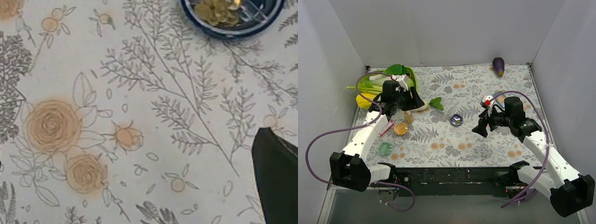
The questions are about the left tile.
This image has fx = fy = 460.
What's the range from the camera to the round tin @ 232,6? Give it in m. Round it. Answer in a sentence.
The round tin @ 232,6 lies at roughly 0.32 m from the camera.
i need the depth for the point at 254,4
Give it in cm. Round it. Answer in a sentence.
The point at 254,4 sits 31 cm from the camera.
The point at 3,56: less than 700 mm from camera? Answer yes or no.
yes
